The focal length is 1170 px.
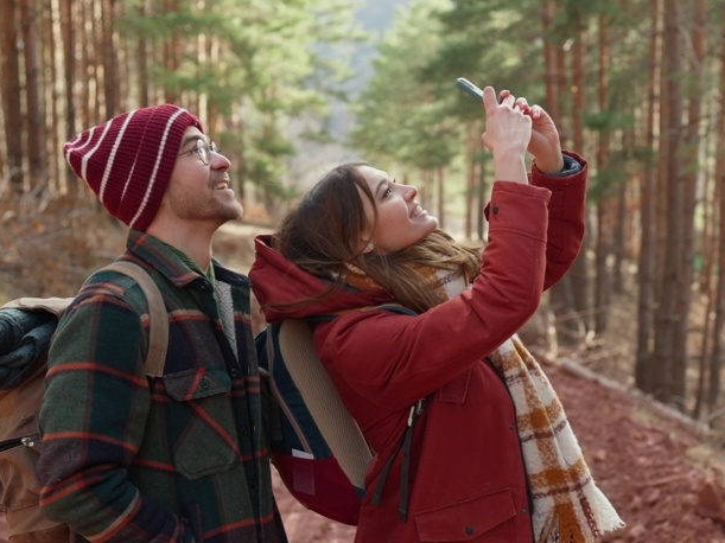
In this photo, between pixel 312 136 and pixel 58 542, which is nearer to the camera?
pixel 58 542

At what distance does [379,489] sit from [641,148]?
41.2ft

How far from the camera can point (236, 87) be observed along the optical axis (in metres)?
26.3

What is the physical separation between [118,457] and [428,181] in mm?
45159

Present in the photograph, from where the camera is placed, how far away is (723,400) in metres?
20.8

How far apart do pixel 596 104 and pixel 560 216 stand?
19300 millimetres

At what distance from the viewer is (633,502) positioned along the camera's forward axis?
7704 mm

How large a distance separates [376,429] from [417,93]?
31.9 meters

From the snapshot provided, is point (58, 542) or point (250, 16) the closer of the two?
point (58, 542)

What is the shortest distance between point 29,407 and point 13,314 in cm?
20

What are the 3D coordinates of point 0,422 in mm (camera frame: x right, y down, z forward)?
(-772, 327, 2602)

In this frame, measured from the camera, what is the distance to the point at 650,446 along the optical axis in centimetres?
933

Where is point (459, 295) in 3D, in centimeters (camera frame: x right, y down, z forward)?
(21, 5, 248)

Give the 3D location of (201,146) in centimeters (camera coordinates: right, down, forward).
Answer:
(-37, -29, 276)

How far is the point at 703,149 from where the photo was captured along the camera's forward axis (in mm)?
20663

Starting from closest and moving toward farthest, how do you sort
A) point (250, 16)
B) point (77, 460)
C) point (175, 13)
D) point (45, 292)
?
point (77, 460) → point (45, 292) → point (175, 13) → point (250, 16)

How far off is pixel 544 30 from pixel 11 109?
8.78 m

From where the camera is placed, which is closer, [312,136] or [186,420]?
[186,420]

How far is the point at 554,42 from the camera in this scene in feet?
54.6

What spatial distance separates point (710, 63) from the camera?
2286 cm

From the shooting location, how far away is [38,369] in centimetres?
263

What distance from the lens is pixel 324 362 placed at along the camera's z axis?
8.53 ft

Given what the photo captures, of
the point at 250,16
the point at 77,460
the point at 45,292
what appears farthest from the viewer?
the point at 250,16
